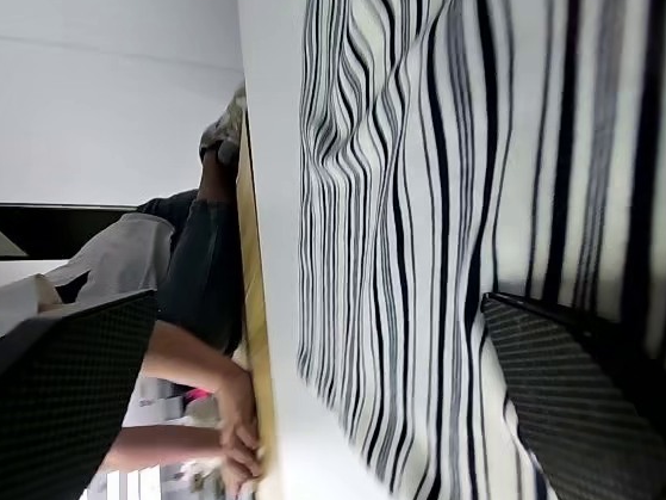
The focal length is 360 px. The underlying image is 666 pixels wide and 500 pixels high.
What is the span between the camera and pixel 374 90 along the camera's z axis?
0.544ft

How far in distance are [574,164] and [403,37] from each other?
0.09 meters

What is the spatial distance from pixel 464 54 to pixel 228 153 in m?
0.68

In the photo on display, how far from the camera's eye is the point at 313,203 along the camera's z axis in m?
0.24

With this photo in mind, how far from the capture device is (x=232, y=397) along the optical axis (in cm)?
55.0

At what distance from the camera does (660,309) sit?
0.06 m

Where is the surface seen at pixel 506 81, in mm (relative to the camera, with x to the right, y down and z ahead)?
(44, -42, 96)

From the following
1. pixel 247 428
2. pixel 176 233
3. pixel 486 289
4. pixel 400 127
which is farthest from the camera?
pixel 176 233

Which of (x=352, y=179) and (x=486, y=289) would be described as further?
(x=352, y=179)

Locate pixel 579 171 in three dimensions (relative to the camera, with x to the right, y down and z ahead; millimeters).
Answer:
(52, -16, 78)

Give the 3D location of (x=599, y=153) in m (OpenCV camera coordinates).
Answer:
(0.053, -0.019, 0.074)

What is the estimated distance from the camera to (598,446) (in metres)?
0.05

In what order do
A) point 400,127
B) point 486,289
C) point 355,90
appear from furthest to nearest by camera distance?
1. point 355,90
2. point 400,127
3. point 486,289

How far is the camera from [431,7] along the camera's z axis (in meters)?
0.13

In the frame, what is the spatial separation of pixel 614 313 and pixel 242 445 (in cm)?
55.2

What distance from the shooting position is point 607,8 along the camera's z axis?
7.3 centimetres

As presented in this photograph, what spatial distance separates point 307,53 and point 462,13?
16.5 cm

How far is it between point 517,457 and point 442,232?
6.7 centimetres

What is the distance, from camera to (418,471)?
5.04 inches

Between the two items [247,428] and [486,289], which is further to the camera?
[247,428]

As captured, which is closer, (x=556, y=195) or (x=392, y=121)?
(x=556, y=195)

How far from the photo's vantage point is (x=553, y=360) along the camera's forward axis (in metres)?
0.06

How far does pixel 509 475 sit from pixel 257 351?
453 millimetres
